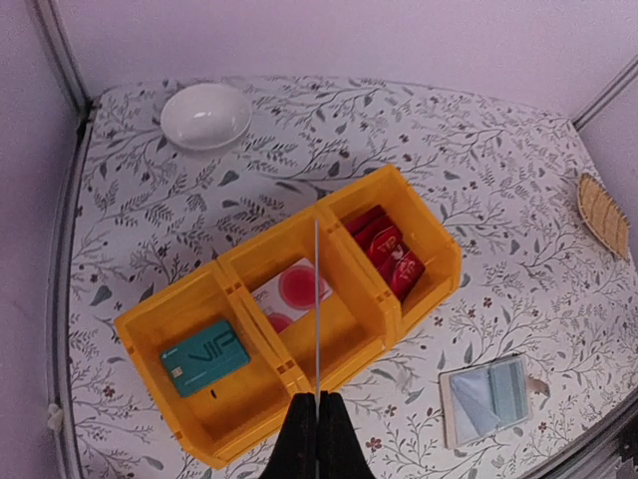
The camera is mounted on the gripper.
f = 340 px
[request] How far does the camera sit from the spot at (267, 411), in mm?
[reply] about 320 millimetres
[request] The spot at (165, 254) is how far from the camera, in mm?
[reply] about 386 millimetres
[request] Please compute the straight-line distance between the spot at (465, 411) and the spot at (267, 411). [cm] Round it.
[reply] about 25 centimetres
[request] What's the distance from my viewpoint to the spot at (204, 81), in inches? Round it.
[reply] about 20 inches
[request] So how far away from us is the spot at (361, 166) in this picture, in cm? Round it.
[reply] about 49 centimetres
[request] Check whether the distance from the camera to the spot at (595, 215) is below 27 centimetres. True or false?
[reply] false
